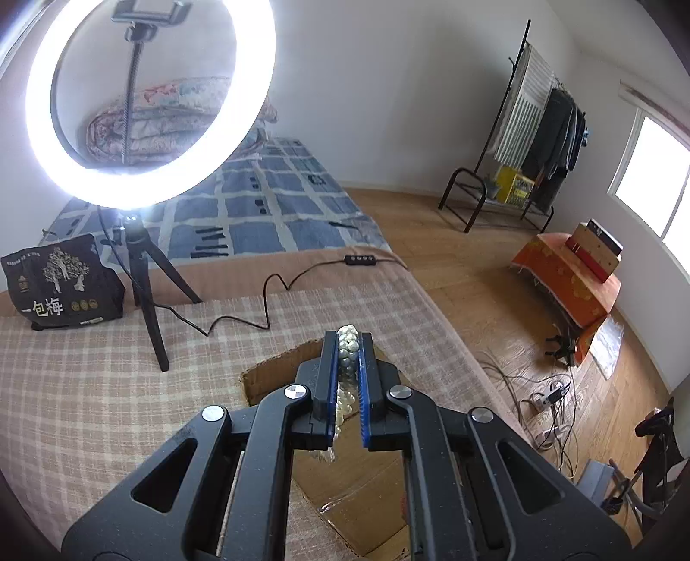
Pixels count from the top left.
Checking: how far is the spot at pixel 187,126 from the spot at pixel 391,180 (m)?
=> That's roughly 1.437 meters.
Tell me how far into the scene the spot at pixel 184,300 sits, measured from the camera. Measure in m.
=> Looks like 0.374 meters.
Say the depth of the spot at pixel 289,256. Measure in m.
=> Roughly 0.518 meters from the viewpoint.
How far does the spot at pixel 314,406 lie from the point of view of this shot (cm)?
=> Roughly 7.6 centimeters from the viewpoint.
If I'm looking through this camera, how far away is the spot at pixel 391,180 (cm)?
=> Roughly 183.0 centimeters from the viewpoint.
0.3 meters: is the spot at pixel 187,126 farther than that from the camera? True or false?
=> true
